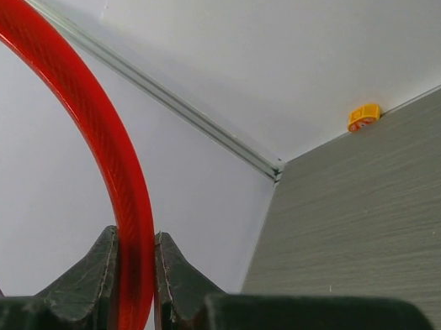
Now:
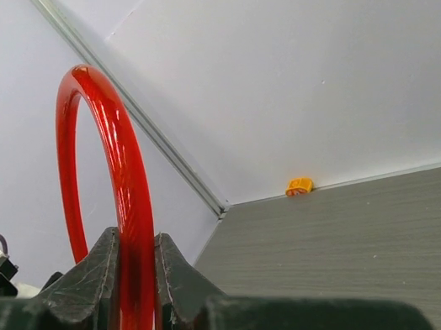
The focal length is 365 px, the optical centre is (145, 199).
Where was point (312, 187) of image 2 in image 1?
[381, 112]
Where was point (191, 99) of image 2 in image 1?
[209, 53]
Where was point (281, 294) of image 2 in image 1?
[377, 246]
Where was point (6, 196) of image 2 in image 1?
[35, 209]
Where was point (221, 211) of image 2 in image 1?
[276, 172]
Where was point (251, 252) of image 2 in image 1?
[323, 207]
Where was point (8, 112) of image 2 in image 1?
[18, 121]
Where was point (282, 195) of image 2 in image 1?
[344, 133]
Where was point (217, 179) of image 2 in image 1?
[262, 137]
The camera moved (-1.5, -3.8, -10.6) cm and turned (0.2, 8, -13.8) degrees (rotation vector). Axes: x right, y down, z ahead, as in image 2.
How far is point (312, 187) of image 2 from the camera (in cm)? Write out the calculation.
Match in image 1: (381, 112)
Lens distortion: small
Without the rotation = (381, 112) rotated by (-0.2, -8, 13.8) degrees = (327, 168)
Shift in y = 168 - 187 = -19 px
Pixels from centre = 168 - 199 = -31 px
Depth = (focal length * move down - pixels from centre * move ahead) / shift = (365 * (-3.8) - (-31) * (-10.6)) / (-19) = (-1387 - 328.6) / (-19) = -1715.6 / (-19) = 90.3 cm
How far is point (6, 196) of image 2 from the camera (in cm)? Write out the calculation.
Match in image 1: (35, 209)
Lens distortion: small
Without the rotation = (35, 209) rotated by (-0.2, -8, 13.8) degrees = (-22, 177)
Shift in x = -22 - 6 = -28 px
Pixels from centre = -22 - 145 = -167 px
Depth = (focal length * move right - pixels from centre * move ahead) / shift = (365 * (-1.5) - (-167) * (-10.6)) / (-28) = (-547.5 - 1770.2) / (-28) = -2317.7 / (-28) = 82.8 cm
